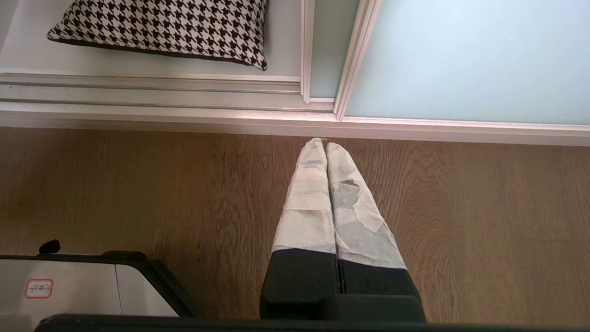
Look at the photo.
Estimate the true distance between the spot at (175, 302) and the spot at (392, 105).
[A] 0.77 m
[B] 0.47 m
[B] 0.47 m
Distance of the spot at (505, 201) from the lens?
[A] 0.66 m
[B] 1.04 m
[A] 0.66 m
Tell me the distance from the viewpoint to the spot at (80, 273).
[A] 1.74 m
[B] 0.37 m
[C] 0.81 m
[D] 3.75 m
[B] 0.37 m
